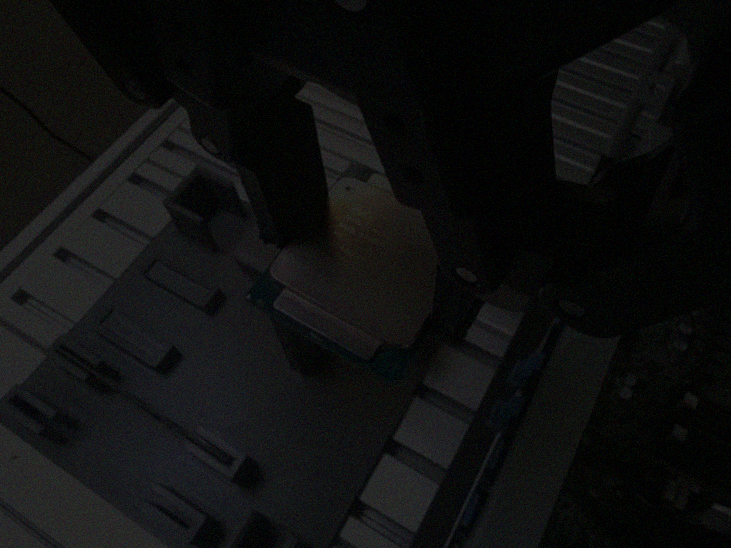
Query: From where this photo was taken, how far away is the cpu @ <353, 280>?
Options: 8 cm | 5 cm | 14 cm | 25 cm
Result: 14 cm
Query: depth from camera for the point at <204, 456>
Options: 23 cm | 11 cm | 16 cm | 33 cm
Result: 33 cm
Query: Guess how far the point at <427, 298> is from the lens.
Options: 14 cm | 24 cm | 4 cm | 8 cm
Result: 14 cm
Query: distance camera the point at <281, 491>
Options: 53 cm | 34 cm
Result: 34 cm
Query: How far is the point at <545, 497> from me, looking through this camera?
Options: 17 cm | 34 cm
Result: 17 cm
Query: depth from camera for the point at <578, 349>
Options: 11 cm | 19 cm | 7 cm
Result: 19 cm
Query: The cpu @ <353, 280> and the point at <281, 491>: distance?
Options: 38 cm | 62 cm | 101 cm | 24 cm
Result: 24 cm
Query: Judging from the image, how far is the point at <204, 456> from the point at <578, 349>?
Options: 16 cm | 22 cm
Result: 22 cm
